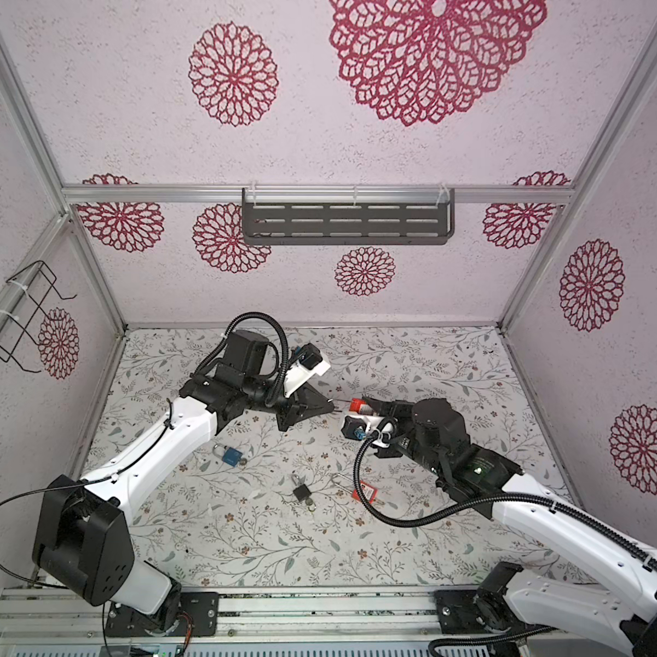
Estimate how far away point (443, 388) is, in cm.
109.7
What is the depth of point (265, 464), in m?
0.953
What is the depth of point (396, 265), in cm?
113.6
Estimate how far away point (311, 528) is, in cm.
86.1
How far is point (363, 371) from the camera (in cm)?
113.2
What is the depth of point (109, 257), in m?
1.086
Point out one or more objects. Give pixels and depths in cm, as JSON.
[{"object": "blue padlock", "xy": [232, 456], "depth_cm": 95.7}, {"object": "black padlock", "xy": [302, 491], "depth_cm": 90.7}]
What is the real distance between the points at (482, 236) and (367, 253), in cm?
29.7
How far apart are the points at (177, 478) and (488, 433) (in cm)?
75.9
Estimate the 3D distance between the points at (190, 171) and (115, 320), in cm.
53.2
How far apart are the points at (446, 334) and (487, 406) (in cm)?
26.2
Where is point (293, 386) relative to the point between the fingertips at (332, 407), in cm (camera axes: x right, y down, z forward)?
-7.0, -4.2, -6.7
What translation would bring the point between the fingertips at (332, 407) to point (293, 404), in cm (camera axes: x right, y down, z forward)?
-7.0, -1.4, -8.2
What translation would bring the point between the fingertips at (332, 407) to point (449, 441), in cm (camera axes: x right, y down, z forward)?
14.6, 2.8, -17.7
